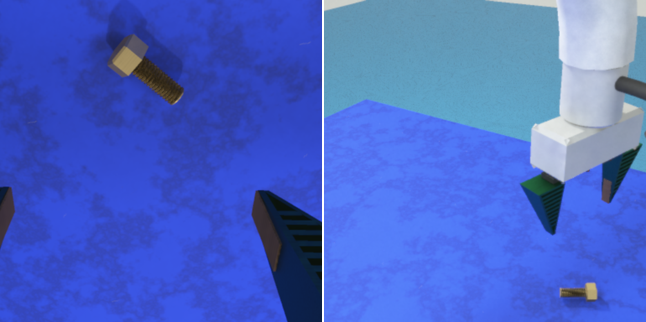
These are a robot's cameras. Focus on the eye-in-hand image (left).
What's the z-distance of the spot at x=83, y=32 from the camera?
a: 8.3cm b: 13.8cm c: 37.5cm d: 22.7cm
d

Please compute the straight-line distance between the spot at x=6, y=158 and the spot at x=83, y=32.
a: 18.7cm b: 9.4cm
b

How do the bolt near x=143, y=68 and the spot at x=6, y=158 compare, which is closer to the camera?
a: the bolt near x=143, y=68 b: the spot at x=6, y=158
a

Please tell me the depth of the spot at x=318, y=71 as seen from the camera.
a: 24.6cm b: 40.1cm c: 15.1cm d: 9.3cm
a

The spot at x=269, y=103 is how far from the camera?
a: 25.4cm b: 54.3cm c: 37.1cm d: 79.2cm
a

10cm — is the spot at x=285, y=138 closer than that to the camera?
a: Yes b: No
b

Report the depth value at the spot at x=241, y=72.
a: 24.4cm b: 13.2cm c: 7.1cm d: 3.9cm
a

